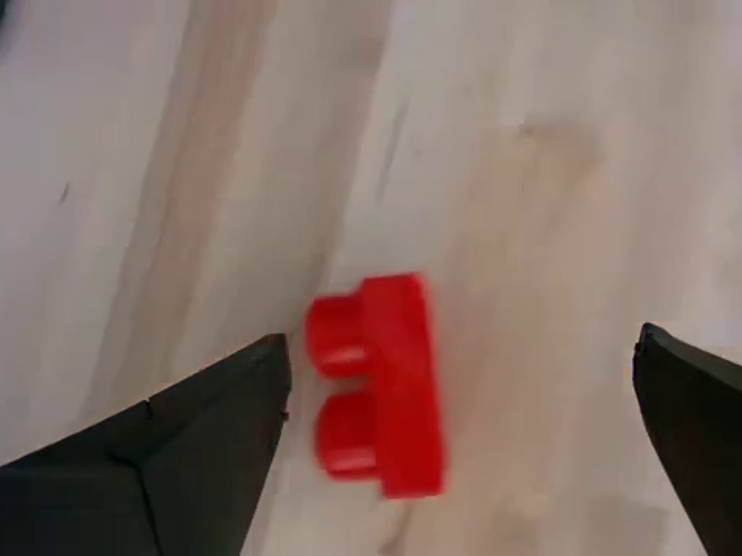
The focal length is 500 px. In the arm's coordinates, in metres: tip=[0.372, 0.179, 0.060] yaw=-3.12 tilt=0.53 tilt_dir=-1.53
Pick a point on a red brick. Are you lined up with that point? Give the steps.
Red brick: at (376, 383)
Where the gripper would land: (453, 357)
Offset right in the image ≈ -0.025 m
Offset up in the image ≈ -0.008 m
Image right, in the arm's axes = (cos(yaw), sin(yaw)) = (cos(-3.12), sin(-3.12)) = (-1.000, -0.022)
Image up, in the arm's axes = (-sin(yaw), cos(yaw)) = (0.022, -1.000)
Move = offset right * image right + offset up * image up = -0.025 * (-1.000, -0.022) + (-0.008) * (0.022, -1.000) = (0.025, 0.009) m
Target = tip + move = (0.372, 0.179) + (0.025, 0.009) = (0.397, 0.188) m
Length of the move = sqrt(0.025^2 + 0.009^2) = 0.027 m
Lined up (within 0.02 m)? 0.027 >= 0.02, so no
